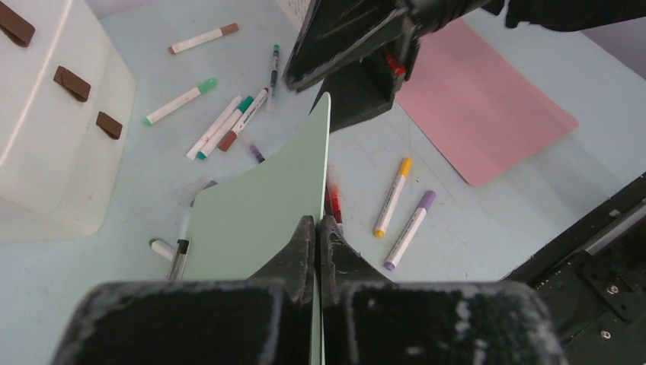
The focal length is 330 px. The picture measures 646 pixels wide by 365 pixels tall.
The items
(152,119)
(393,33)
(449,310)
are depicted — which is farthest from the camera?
(152,119)

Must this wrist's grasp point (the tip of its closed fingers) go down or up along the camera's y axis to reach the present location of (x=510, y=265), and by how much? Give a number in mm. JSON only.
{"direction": "down", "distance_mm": 84}

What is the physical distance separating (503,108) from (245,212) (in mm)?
454

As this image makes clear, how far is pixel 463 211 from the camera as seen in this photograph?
1.423ft

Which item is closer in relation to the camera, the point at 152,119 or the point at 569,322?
the point at 569,322

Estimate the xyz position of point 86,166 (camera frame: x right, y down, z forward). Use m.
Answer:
(-0.281, -0.020, 0.382)

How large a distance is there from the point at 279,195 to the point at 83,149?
0.310 metres

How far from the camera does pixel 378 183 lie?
1.473 ft

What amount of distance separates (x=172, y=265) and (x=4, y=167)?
0.179 metres

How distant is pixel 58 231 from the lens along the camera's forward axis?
377 millimetres

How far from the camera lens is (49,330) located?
358 millimetres

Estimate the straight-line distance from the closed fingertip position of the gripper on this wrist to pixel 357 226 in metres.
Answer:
0.278

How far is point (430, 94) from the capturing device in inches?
20.45

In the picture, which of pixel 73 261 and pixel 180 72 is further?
pixel 180 72

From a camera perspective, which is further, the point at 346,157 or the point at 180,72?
the point at 180,72

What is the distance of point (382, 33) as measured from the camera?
19.2 centimetres

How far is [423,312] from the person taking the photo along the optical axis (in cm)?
3.3

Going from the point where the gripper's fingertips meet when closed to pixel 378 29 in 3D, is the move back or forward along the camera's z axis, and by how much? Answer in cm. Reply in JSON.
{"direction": "forward", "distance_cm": 3.8}

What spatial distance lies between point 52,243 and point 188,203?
0.547 feet

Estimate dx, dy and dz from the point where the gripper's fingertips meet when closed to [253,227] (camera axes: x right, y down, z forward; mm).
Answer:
(-49, 13, 80)

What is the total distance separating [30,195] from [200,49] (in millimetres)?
345

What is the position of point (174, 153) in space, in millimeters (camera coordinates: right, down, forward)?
(-211, -43, 460)

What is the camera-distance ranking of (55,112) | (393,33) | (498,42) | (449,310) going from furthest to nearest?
(498,42) → (55,112) → (393,33) → (449,310)

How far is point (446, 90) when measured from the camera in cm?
52.5

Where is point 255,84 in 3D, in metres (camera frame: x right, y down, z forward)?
(-0.110, -0.158, 0.520)

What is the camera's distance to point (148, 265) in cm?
39.2

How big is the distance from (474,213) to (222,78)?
1.404ft
